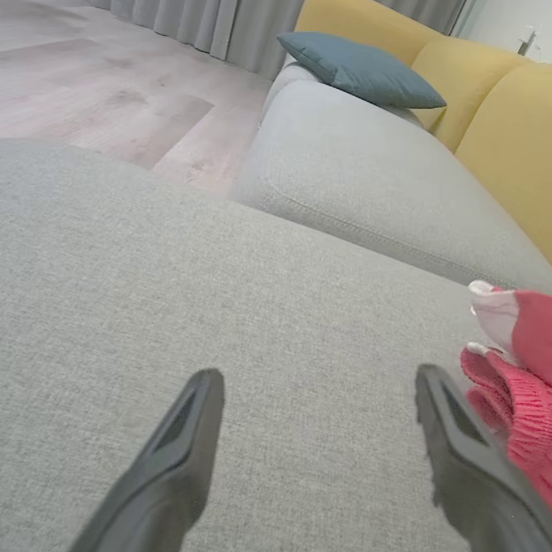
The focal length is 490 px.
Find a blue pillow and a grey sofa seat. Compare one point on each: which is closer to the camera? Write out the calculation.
Blue pillow: at (349, 65), depth ≈ 159.7 cm
Grey sofa seat: at (349, 172), depth ≈ 74.7 cm
Comparison: 74.7 < 159.7
Closer: grey sofa seat
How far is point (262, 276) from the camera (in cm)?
35.1
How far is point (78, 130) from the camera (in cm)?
143.6
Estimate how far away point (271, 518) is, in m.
0.205
